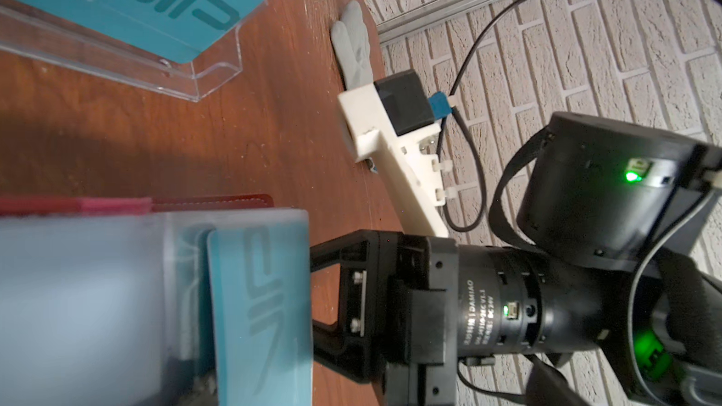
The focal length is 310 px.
In a straight line, how far is the teal credit card near (251, 345) from the fingertips (cm)? 4 cm
